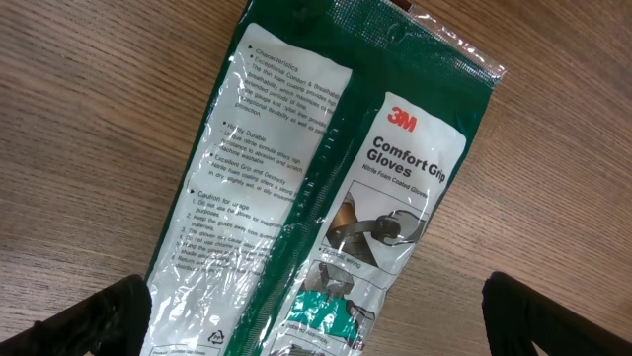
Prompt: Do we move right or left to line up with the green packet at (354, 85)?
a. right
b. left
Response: a

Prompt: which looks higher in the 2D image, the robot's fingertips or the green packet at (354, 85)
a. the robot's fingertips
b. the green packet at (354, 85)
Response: b

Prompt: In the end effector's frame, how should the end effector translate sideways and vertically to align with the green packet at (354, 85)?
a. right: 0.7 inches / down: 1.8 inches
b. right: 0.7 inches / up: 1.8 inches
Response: b

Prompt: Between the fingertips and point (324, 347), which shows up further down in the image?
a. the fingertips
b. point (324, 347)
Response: b

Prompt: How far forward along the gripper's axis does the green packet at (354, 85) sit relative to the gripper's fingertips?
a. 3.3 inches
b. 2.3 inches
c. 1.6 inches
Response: a

